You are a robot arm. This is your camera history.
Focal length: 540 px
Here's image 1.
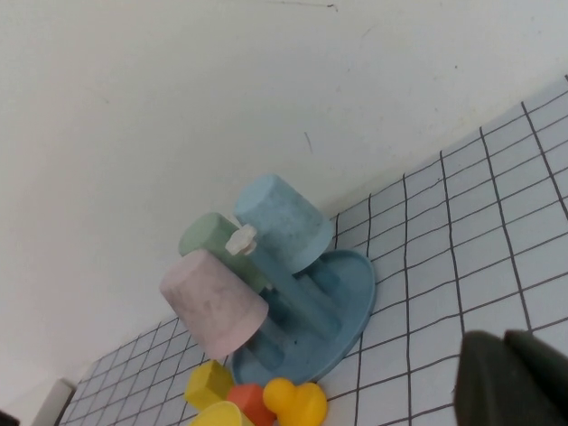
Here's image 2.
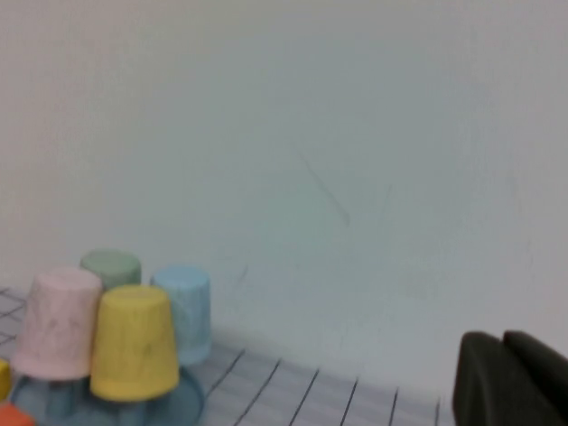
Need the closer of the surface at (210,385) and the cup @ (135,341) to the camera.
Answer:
cup @ (135,341)
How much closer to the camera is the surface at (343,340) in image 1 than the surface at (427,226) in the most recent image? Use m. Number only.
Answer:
0.081
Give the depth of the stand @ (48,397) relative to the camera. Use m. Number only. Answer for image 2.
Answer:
0.442
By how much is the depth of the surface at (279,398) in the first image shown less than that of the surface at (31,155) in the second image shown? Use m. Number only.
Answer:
0.207
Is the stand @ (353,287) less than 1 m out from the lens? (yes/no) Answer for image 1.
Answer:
yes
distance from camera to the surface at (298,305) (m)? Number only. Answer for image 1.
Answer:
0.446
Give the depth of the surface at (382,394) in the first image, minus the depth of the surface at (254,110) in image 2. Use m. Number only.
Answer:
-0.158
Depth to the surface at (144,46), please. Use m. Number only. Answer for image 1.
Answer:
0.529
